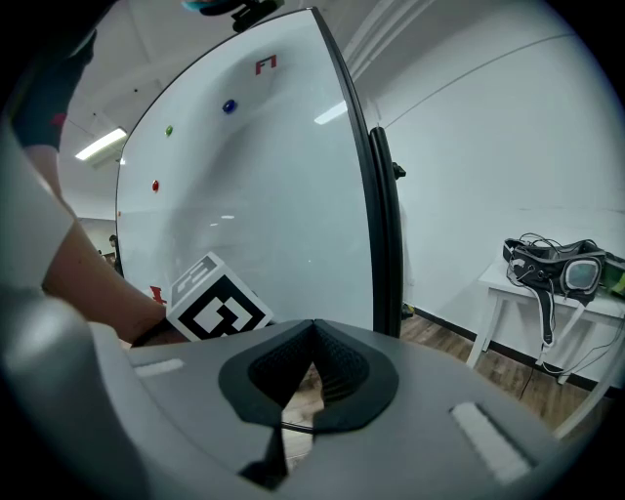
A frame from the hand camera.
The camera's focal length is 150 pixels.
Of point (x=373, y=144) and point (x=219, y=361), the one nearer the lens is point (x=219, y=361).
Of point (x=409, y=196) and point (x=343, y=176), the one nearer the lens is point (x=343, y=176).
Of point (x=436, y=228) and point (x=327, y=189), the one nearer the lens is point (x=327, y=189).
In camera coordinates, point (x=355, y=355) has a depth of 62 mm.
